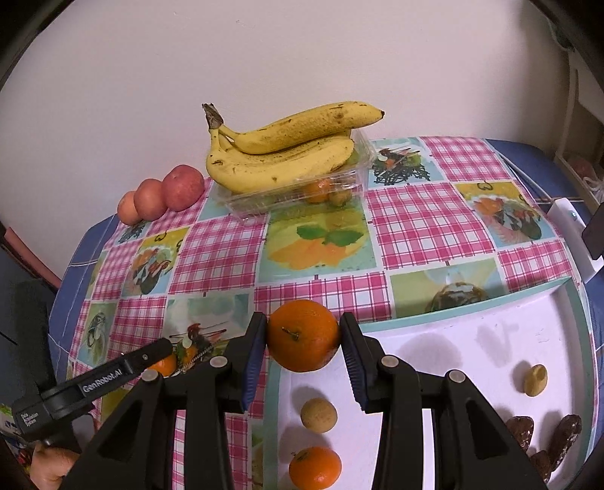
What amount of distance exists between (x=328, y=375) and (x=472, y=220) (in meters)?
0.21

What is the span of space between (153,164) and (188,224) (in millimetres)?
196

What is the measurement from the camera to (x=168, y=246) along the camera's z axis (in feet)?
0.99

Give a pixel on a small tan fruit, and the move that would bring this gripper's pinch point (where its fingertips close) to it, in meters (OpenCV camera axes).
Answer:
[318,415], offset (0.011, 0.067, -0.002)

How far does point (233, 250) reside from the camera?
25.7 cm

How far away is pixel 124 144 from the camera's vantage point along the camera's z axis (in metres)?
0.33

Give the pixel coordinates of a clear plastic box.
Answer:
(261,197)

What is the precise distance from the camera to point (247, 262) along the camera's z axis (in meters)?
0.24

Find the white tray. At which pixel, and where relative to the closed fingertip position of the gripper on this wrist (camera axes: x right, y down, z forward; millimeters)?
(453, 313), offset (110, 3, 9)

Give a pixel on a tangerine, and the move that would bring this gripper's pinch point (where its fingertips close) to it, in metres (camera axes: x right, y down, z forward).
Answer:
[167, 365], offset (-0.131, 0.067, 0.052)

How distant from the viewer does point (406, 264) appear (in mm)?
191

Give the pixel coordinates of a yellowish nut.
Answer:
(534, 374)

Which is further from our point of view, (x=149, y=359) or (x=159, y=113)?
(x=159, y=113)

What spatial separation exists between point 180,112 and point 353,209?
33.1cm

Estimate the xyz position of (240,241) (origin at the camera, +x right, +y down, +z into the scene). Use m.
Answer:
(-0.071, -0.021, 0.265)

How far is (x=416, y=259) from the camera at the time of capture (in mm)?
191

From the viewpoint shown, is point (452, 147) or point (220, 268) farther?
point (452, 147)

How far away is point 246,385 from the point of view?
0.218ft

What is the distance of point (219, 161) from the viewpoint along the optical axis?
231 mm

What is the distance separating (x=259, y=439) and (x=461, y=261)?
23.3 cm

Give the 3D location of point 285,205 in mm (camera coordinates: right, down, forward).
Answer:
(-18, -60, 256)
